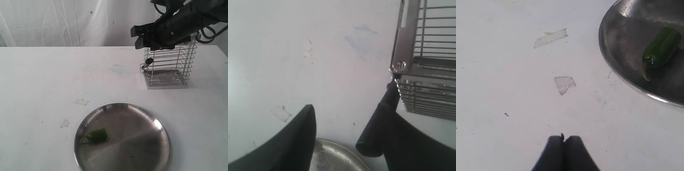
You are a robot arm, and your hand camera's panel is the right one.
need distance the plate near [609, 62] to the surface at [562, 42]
Around 8.6 cm.
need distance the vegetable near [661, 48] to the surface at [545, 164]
Around 24.6 cm.
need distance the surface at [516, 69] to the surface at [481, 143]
Around 11.0 cm.
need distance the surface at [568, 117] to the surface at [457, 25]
Around 29.7 cm.
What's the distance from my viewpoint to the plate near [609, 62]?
Estimated at 32.9 cm.
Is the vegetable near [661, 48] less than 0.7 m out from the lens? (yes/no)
Yes.
